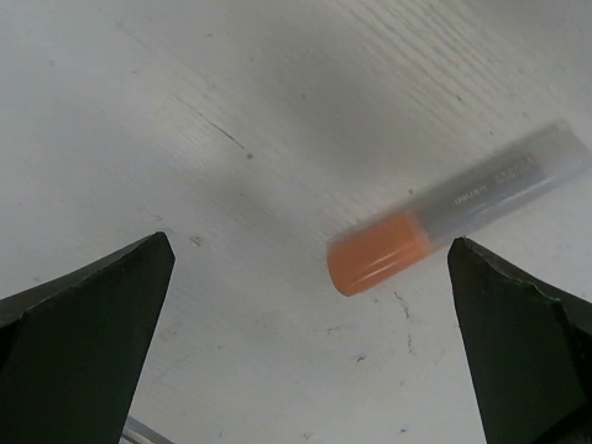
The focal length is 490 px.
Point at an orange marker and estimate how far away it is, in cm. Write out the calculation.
Position in the image: (553, 155)
Edges: (331, 277), (580, 141)
Apparent size = √((580 - 331)² + (277 - 141)²) = 284 px
Real size ≈ 12.2 cm
Depth = focal length × real size / apparent size = 490 × 12.2 / 284 = 21.0 cm
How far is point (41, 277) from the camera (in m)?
0.23
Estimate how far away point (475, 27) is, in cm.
19.2
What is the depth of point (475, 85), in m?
0.20
